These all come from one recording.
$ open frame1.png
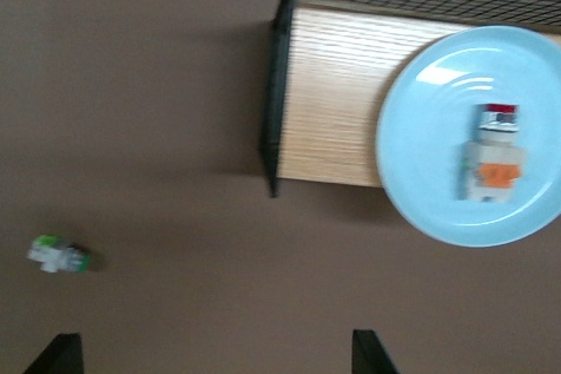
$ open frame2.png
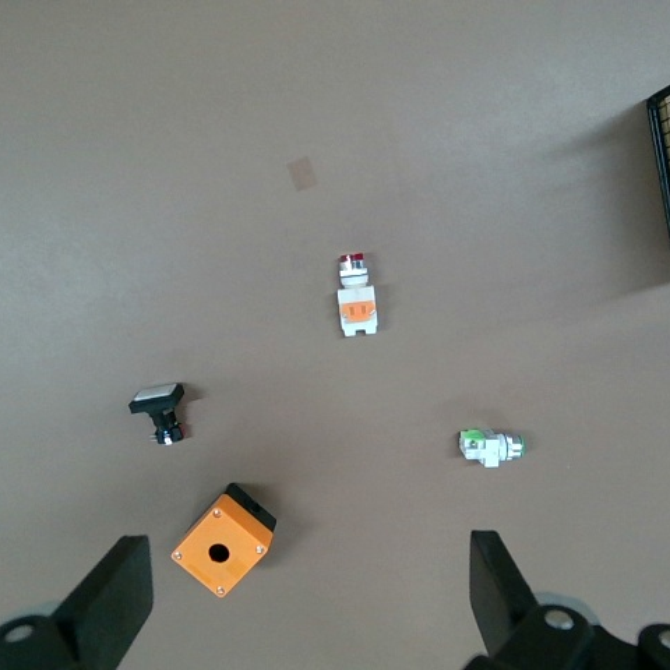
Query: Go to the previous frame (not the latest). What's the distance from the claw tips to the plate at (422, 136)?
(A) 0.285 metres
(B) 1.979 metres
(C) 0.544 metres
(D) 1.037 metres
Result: A
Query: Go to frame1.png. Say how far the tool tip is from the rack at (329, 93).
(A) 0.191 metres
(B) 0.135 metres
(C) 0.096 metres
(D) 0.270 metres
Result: D
